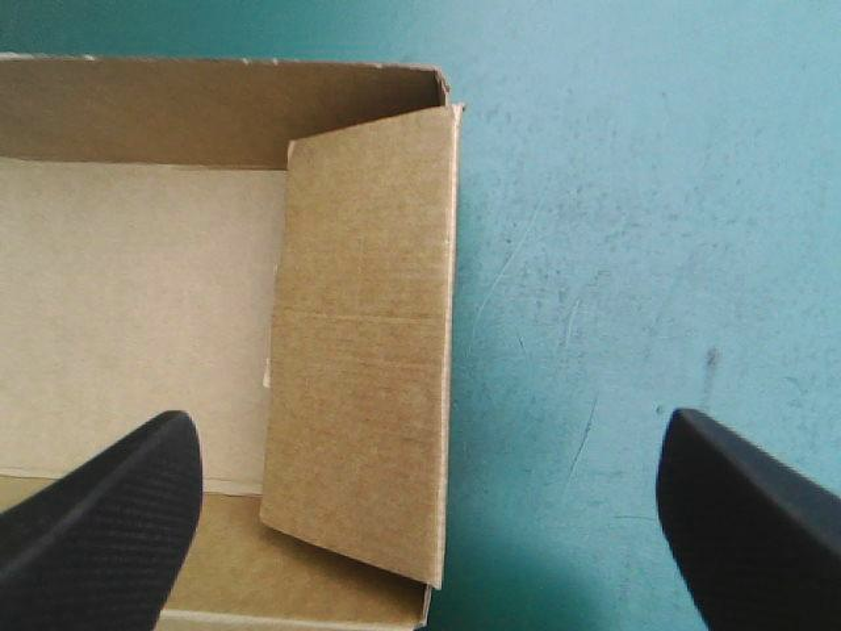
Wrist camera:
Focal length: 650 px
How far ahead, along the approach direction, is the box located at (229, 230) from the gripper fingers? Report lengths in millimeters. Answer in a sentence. The box located at (229, 230) lies ahead of the gripper tips, along the gripper axis, by 245 mm.
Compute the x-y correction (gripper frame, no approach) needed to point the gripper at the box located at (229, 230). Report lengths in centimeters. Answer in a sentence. Aligning the claw with the box located at (229, 230) in the end effector's frame takes 10.8 cm left and 2.6 cm down.
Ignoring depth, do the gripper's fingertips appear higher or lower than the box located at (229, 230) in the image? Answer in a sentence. In the image, the gripper's fingertips appear lower than the box located at (229, 230).
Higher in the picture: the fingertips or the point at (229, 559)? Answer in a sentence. In the picture, the fingertips appear higher than the point at (229, 559).
